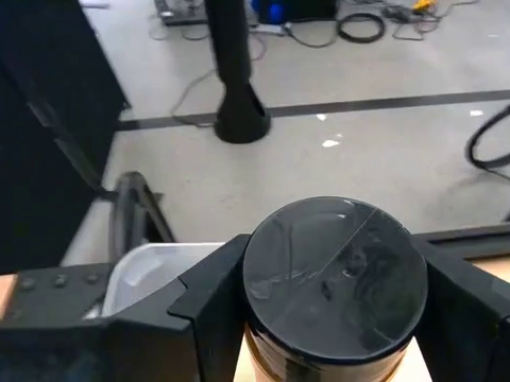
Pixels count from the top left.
- Robot, is the dark lid under 1.4 cm from your finger tips?
= no
